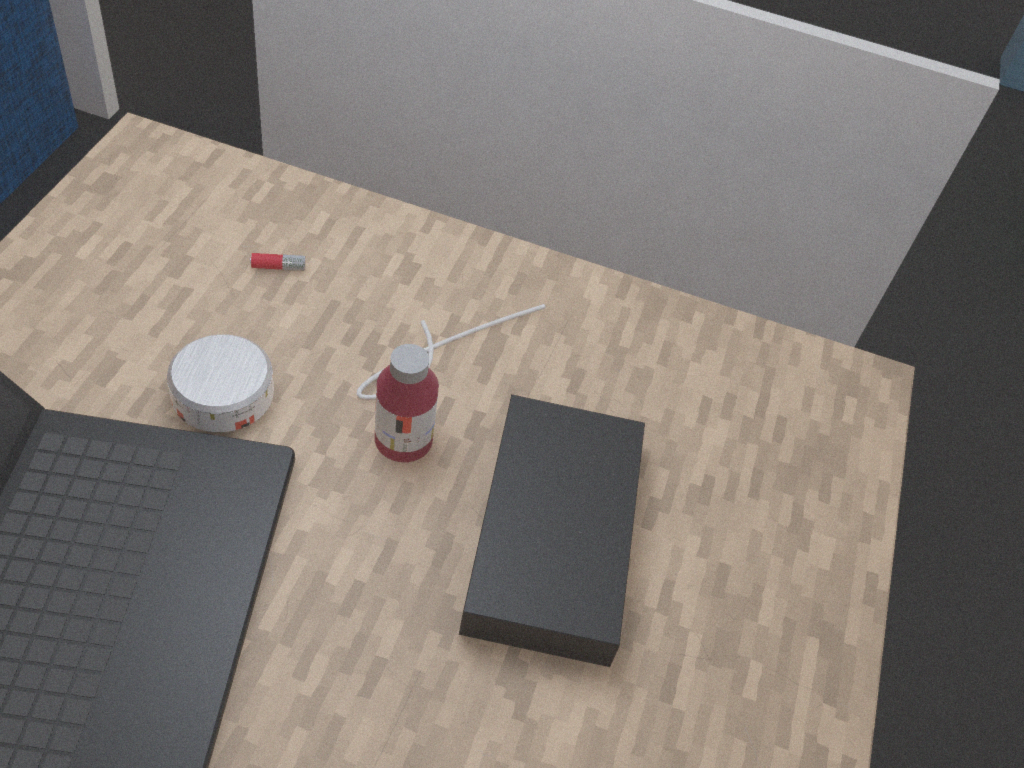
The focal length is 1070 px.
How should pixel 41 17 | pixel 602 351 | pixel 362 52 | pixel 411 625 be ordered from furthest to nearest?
pixel 41 17 > pixel 362 52 > pixel 602 351 > pixel 411 625

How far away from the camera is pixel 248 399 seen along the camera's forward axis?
0.88 metres

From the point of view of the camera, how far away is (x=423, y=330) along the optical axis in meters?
0.99

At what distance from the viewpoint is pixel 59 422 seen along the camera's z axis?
867mm

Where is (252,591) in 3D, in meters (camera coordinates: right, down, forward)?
(-0.192, 0.154, 0.794)

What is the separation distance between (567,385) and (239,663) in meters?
0.38

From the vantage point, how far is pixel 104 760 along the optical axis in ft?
2.31

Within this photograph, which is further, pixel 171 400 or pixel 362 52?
pixel 362 52

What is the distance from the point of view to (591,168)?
137.2 cm

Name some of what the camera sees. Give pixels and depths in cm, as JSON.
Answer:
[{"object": "can", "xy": [220, 383], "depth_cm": 88.3}, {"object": "laptop", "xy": [124, 583], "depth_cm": 78.5}]

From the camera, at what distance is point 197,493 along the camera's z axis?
2.759ft

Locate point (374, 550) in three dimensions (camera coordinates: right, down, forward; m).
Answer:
(-0.108, 0.131, 0.842)

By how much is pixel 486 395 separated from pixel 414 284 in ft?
0.48

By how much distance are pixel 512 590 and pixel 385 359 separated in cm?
27.1

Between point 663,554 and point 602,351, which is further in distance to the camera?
point 602,351

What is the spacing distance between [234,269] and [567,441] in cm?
36.7

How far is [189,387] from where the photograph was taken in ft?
2.87

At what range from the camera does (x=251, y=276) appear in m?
1.01
